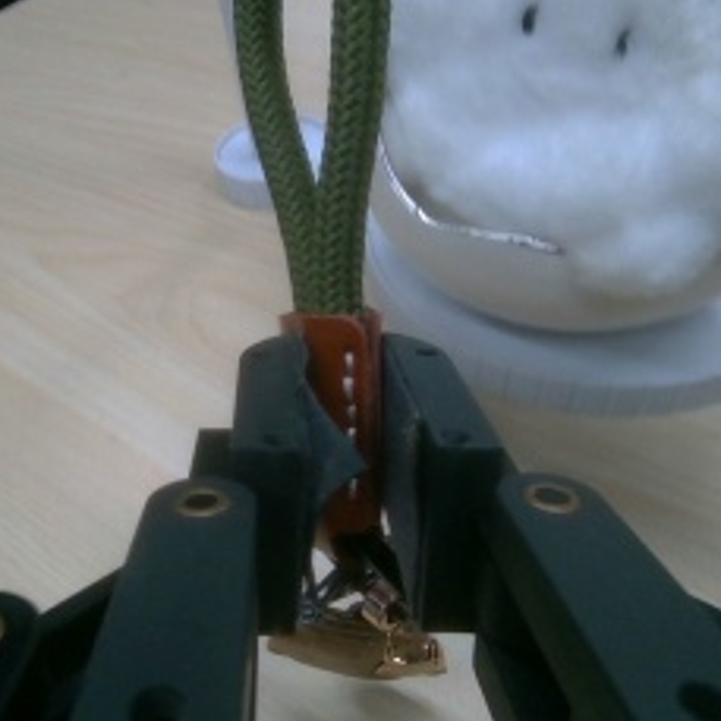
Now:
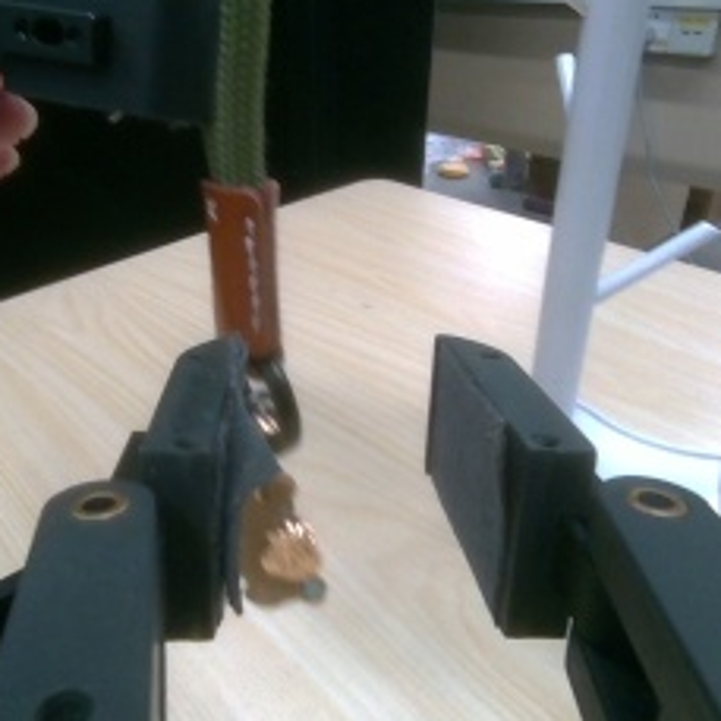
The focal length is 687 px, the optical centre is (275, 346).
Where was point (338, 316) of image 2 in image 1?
[95, 89]
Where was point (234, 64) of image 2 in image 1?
moved
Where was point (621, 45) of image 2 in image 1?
out of view
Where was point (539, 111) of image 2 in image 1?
out of view
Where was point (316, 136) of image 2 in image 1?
out of view
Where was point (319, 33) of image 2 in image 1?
out of view
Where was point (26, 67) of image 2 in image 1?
moved
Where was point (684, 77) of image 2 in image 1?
out of view
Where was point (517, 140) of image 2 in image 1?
out of view
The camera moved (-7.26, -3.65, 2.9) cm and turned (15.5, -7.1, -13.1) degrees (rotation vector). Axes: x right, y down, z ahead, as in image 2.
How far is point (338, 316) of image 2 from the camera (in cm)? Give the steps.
Match in image 1: (95, 89)
Lens distortion: small
With the camera's turn undone = (95, 89) rotated by (-15.5, 7.1, 13.1) degrees = (229, 266)
Parallax in x = 229 - 338 = -109 px
Pixels from centre = 229 - 275 = -46 px
Depth = (focal length * move right - pixels from centre * move ahead) / parallax = (687 * (-7.26) - (-46) * 2.9) / (-109) = (-4987.62 - (-133.4)) / (-109) = -4854.22 / (-109) = 44.5 cm
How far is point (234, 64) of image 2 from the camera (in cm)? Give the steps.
Match in image 1: it moved, so can't triangulate
Estimated depth: about 12.4 cm
